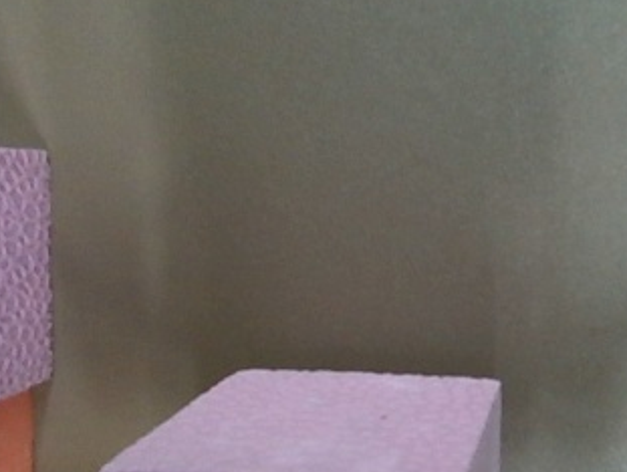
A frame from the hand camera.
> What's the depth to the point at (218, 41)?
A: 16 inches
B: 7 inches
B
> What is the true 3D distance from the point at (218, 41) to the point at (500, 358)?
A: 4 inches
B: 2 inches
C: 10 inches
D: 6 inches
A
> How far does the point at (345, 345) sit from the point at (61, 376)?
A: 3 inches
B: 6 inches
A
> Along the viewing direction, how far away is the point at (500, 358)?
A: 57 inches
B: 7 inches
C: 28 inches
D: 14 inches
B
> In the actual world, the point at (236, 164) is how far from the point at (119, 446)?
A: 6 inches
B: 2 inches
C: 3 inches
C
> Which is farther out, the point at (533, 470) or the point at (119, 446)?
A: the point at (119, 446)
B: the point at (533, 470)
A
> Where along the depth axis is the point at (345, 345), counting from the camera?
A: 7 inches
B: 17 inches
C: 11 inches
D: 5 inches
A
